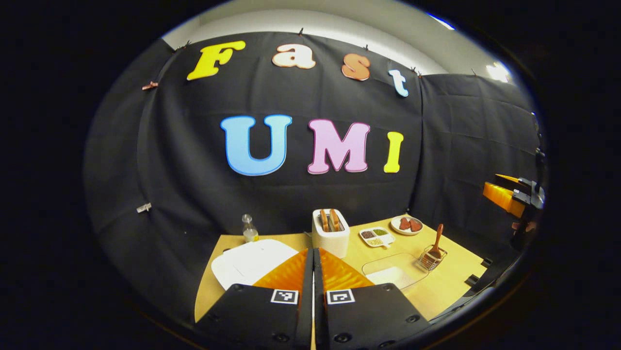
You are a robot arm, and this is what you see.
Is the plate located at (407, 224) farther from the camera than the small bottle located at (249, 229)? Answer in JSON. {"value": true}
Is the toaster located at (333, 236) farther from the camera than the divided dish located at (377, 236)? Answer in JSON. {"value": false}
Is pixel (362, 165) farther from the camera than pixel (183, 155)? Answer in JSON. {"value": true}
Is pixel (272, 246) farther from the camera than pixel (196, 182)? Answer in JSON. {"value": false}
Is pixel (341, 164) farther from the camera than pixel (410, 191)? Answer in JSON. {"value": false}
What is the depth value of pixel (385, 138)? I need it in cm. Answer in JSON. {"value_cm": 86.7}
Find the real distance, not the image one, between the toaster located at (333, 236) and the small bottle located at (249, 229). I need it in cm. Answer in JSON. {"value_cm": 33.0}
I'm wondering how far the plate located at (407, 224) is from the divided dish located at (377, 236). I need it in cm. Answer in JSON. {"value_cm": 23.9}
